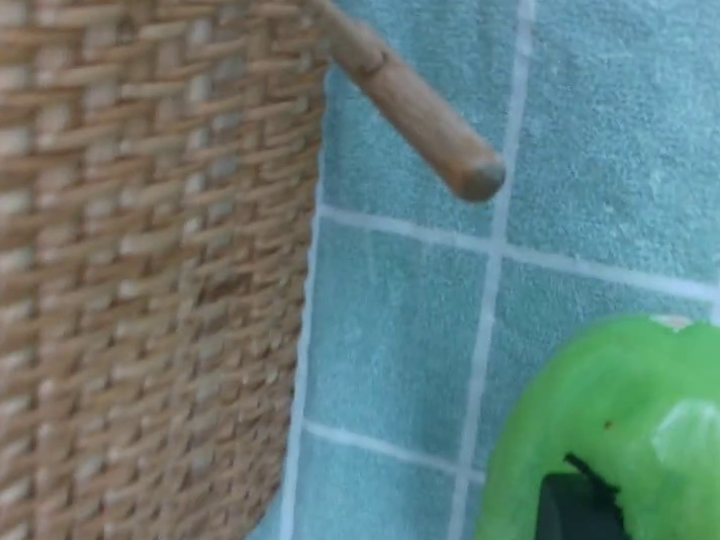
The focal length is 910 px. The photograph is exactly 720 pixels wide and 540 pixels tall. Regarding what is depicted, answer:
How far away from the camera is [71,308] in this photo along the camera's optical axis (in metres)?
0.129

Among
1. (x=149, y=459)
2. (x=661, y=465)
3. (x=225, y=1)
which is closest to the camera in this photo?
(x=661, y=465)

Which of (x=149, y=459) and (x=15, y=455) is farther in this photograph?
(x=149, y=459)

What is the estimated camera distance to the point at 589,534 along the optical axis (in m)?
0.098

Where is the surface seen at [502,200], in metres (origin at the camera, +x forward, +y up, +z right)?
(0.170, 0.013, 0.026)

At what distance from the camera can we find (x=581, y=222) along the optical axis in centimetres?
16.4

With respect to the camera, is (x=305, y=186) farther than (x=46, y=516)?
Yes

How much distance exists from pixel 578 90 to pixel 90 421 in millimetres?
98

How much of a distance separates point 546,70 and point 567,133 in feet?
0.038

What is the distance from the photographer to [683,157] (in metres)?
0.154

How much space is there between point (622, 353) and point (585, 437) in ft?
0.044

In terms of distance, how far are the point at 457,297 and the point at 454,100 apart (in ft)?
0.123

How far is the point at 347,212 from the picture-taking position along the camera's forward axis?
18.6 cm

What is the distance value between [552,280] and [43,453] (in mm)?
93

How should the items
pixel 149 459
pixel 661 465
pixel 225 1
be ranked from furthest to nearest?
pixel 149 459 → pixel 225 1 → pixel 661 465

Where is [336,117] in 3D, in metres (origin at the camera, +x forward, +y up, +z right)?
(0.182, 0.030, -0.005)

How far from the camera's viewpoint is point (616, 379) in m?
0.120

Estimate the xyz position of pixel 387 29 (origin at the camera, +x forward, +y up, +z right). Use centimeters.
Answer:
(17.2, 4.4, 0.5)

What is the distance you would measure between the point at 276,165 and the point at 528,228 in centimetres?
4.7

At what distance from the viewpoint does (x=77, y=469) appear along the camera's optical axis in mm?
142

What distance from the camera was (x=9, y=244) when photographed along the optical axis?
116mm

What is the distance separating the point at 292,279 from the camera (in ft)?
0.594

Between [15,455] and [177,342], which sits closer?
[15,455]
